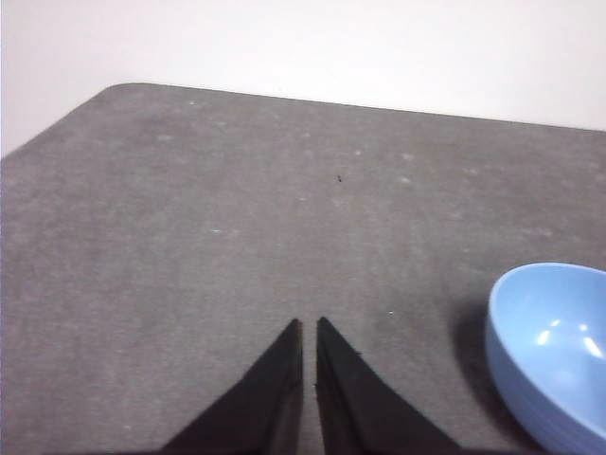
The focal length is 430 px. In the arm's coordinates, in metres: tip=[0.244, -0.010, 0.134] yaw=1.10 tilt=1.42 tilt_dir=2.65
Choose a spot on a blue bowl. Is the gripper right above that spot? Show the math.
Blue bowl: pixel (552, 351)
Spot straight below the gripper: below the image
Offset right in the image ≈ 0.171 m
Offset up in the image ≈ 0.116 m
Image right, in the arm's axes = (cos(yaw), sin(yaw)) = (cos(1.10), sin(1.10)) = (0.454, 0.891)
Image up, in the arm's axes = (-sin(yaw), cos(yaw)) = (-0.891, 0.454)
Move = offset right × image right + offset up × image up = 0.171 × (0.454, 0.891) + 0.116 × (-0.891, 0.454) = (-0.026, 0.205) m
Target = tip + move = (0.244, -0.010) + (-0.026, 0.205) = (0.218, 0.195) m
Distance to move = √((-0.026)² + 0.205²) = 0.207 m
Lined up (within 0.02 m)? 0.207 ≥ 0.02, so no
